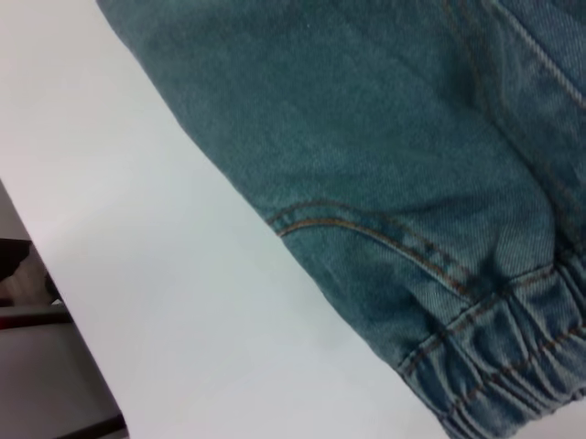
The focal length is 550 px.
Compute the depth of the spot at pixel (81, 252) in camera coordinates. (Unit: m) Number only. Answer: 0.299
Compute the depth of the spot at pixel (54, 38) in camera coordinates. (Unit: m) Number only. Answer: 0.317
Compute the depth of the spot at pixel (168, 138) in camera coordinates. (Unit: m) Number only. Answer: 0.283
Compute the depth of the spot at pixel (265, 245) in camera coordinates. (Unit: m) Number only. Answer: 0.259
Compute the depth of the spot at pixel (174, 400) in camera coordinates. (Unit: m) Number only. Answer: 0.270
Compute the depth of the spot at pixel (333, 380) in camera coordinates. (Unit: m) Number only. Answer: 0.243
